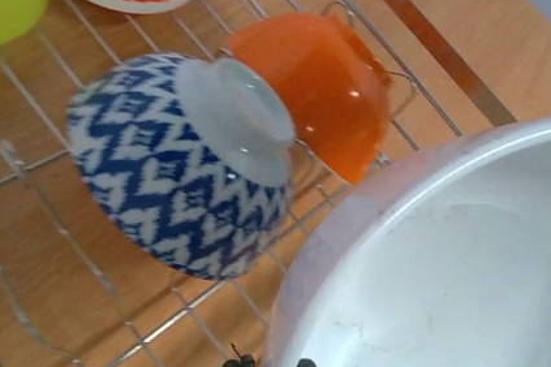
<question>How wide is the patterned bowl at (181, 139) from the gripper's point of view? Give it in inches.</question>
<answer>Something like 3.9 inches.</answer>
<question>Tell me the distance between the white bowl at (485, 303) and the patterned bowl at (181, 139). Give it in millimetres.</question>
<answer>Somewhere around 121 millimetres.</answer>
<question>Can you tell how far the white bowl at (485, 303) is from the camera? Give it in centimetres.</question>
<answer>Looks like 13.4 centimetres.</answer>
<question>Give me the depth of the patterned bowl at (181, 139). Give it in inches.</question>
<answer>7.7 inches or so.</answer>
